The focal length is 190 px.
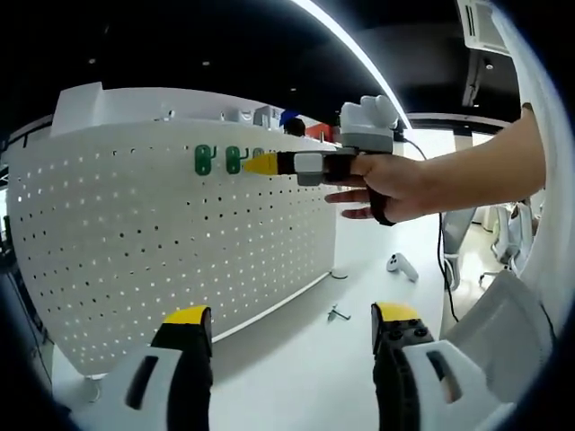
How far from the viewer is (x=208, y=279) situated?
27.3 cm

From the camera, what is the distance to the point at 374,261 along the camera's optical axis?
2.008 ft

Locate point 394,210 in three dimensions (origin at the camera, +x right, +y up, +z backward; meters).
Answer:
(0.121, 0.010, -0.196)

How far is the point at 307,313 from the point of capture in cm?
37.9

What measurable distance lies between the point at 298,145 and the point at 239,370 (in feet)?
1.447

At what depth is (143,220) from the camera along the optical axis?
190 mm

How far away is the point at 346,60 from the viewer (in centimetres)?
203.4

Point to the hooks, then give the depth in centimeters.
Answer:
[203, 159], 24.1 centimeters

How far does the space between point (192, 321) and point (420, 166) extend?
23.1cm

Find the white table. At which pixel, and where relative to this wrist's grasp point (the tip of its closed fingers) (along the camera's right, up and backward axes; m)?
(296, 377), offset (0.013, -0.193, -0.093)

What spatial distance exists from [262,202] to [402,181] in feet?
0.767

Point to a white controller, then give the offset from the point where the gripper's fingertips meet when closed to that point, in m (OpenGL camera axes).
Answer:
(402, 265), offset (0.343, -0.090, -0.370)

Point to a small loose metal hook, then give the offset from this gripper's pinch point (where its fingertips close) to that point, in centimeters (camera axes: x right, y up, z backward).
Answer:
[338, 313], offset (10.6, -15.3, -24.0)

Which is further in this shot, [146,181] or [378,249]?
[378,249]

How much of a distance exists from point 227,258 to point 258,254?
2.54 inches

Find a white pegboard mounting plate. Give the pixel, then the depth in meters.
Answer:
(171, 242), 0.223 meters

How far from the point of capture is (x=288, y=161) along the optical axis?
0.204 metres

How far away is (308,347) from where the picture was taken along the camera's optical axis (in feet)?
0.930

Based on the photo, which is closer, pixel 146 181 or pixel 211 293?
pixel 146 181

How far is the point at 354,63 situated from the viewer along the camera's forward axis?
2.077m

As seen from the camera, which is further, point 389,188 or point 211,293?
point 211,293

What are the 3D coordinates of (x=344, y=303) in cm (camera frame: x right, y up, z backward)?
(12.8, -19.9, -40.3)
